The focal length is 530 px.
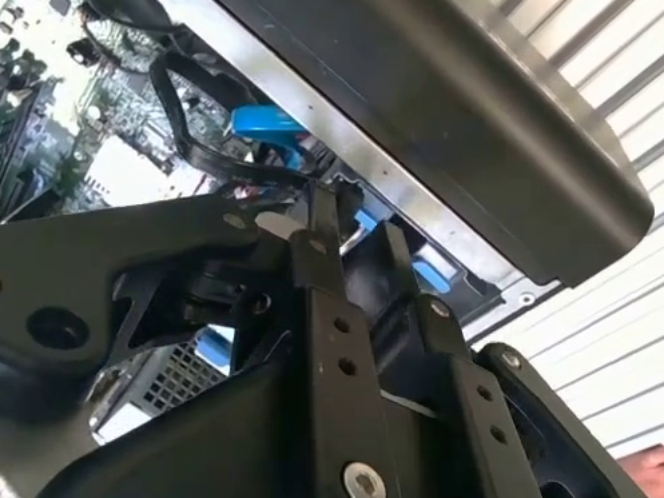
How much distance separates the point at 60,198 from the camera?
38.5cm

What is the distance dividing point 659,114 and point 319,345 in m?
0.275

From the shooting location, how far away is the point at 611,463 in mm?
93

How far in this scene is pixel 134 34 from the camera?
1.008 ft

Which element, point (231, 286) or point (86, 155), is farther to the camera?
point (86, 155)

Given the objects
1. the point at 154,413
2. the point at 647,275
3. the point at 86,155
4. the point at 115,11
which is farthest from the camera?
the point at 86,155

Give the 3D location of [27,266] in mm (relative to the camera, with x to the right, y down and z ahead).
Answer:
(-43, 2, 74)

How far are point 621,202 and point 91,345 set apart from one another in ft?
0.469

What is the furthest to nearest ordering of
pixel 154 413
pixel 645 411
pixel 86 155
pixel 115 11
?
pixel 645 411 > pixel 86 155 > pixel 115 11 > pixel 154 413

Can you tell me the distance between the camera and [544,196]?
15.0 centimetres

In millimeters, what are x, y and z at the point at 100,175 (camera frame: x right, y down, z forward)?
(-160, -51, 365)

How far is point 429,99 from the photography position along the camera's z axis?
0.461 ft

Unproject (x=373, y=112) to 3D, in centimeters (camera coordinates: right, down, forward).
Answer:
(1.1, -3.8, 14.5)

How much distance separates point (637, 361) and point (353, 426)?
37.0 centimetres

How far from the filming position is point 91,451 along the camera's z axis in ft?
0.205

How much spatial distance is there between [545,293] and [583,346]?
0.808ft

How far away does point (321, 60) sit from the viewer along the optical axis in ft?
0.460

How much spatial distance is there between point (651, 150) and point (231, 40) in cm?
25.1

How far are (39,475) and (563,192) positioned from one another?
139 millimetres

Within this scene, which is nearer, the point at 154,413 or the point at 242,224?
the point at 242,224

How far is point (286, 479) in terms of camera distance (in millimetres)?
69

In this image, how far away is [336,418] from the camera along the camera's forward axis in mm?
73

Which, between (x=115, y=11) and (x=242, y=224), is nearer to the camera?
(x=242, y=224)
